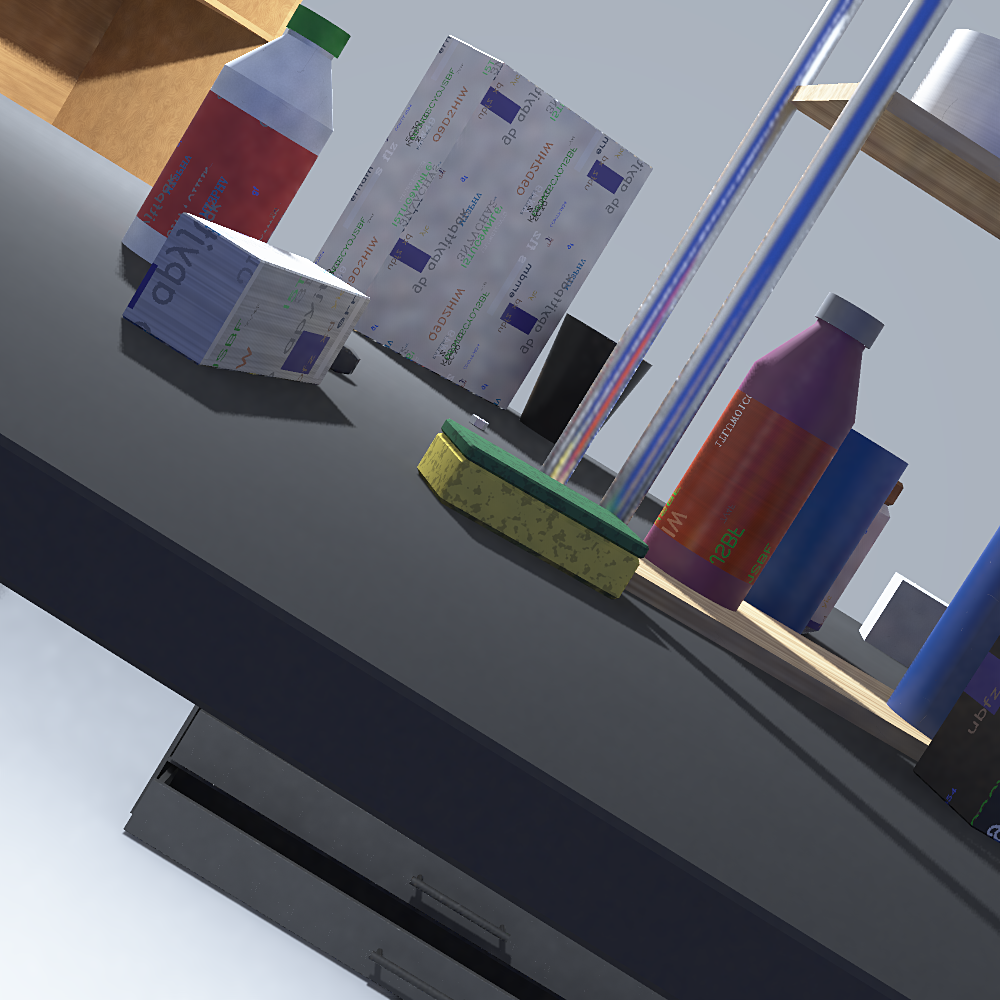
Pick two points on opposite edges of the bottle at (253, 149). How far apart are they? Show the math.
Real span ~ 6.2 cm
Opposite edges: (195, 115), (304, 179)
Apparent span = sqrt((304 - 195)**2 + (179 - 115)**2) = 126 px
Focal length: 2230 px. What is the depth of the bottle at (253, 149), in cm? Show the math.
Distance from the camera = focal length * real span / apparent span = 2230 * 6.2 / 126 = 109.7 cm
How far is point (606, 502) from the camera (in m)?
0.94
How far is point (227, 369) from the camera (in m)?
0.87
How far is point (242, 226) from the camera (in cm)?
110.0
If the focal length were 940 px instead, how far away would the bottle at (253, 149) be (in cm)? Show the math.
Distance from the camera = focal length * real span / apparent span = 940 * 6.2 / 126 = 46.3 cm
